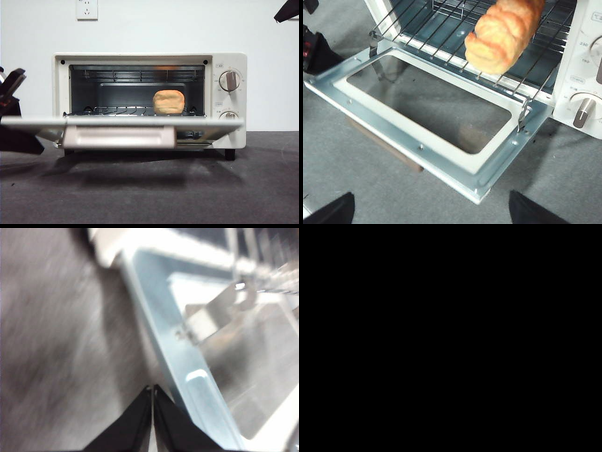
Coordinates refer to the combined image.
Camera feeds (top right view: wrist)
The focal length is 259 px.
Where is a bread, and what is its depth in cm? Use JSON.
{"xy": [502, 31], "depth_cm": 27.5}
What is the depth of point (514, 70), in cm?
34.4
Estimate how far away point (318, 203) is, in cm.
38.2
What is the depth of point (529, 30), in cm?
27.8
